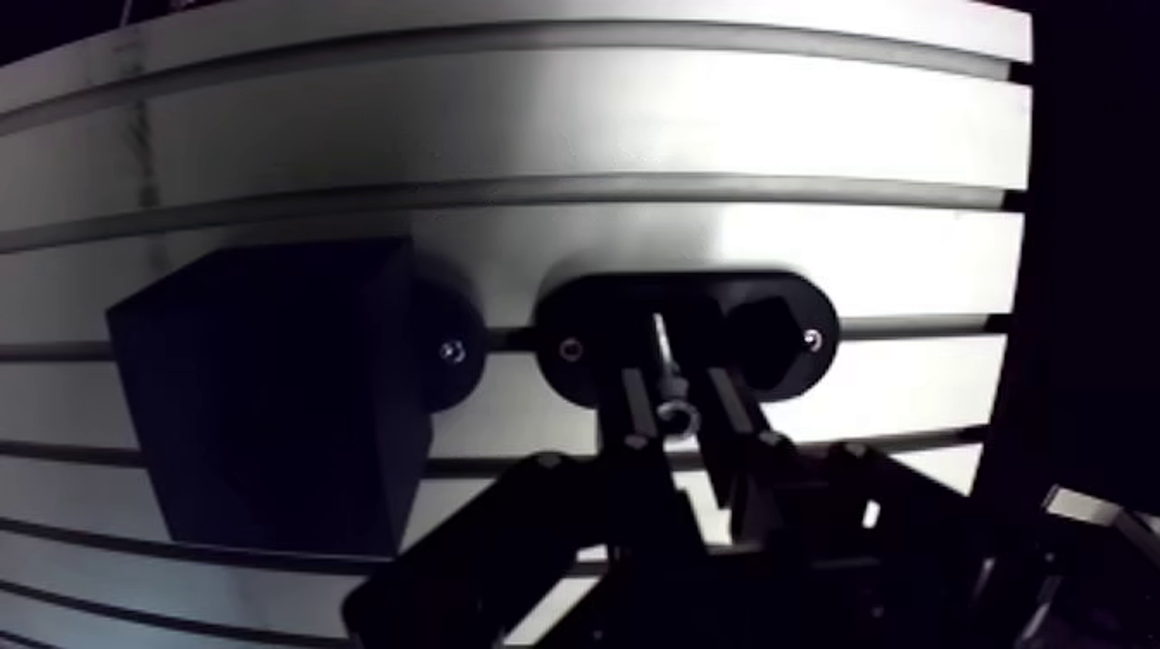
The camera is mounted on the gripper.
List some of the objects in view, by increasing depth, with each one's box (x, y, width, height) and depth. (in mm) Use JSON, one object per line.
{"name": "dark blue box", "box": [107, 240, 325, 316], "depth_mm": 153}
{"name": "black oval mounting plate", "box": [533, 271, 308, 136], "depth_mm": 213}

